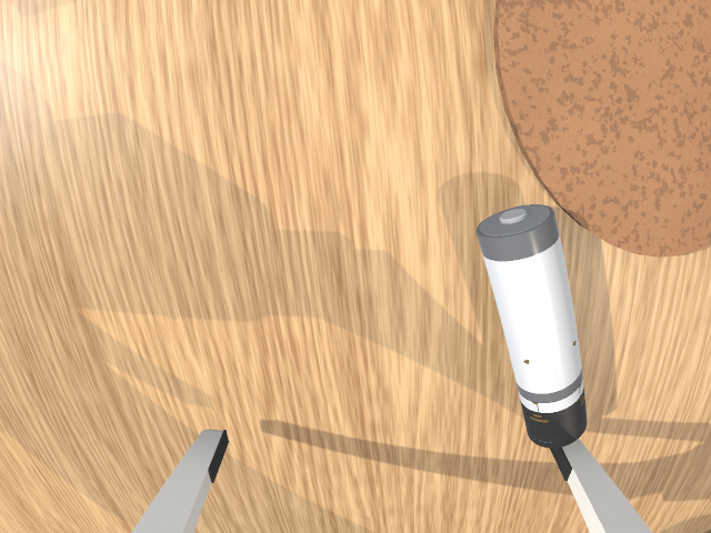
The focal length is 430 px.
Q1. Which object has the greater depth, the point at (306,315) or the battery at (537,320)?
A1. The point at (306,315) is the more distant one.

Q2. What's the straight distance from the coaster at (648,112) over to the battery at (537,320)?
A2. They're about 5.9 cm apart.

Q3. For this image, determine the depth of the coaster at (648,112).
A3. I'd estimate 8.5 cm.

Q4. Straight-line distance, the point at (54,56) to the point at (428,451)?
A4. ~16.1 cm

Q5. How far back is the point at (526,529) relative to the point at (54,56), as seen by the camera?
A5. 5.6 cm, approximately.

